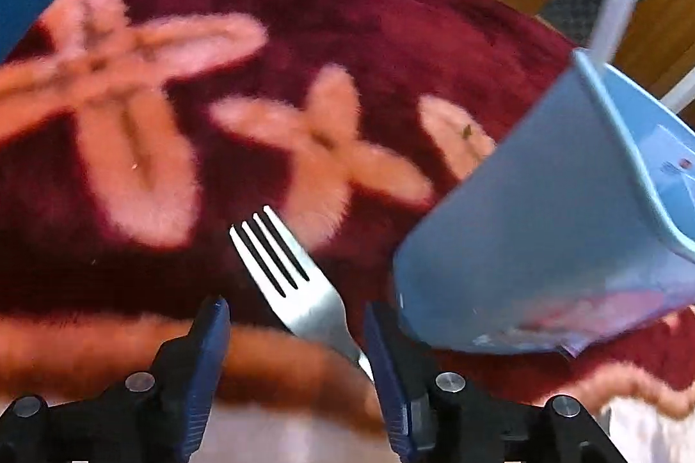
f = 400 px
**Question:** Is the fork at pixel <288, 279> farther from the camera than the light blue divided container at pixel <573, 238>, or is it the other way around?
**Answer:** fork

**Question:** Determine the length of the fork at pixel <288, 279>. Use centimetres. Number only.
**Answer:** 6.6

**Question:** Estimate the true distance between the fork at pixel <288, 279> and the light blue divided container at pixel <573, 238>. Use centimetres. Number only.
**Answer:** 9.7

